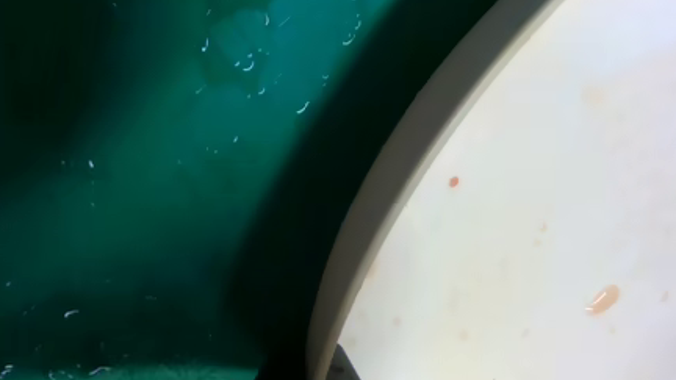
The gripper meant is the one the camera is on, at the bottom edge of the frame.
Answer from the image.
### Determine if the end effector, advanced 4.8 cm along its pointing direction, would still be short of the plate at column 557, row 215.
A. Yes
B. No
B.

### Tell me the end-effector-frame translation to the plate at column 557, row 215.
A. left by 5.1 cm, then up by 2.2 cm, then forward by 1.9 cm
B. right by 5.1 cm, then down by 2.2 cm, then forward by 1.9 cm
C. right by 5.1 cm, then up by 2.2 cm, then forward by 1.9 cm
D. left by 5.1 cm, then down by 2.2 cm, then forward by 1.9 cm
C.

